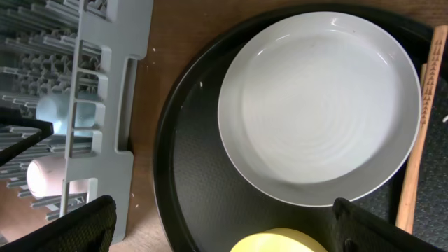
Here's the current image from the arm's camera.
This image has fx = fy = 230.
Relative to the jaws and in their own frame, the yellow bowl at column 282, row 238 is 0.06m right, 0.11m down and 0.08m forward.
The pale plate at column 319, row 108 is located 0.18m from the end effector's fingertips.
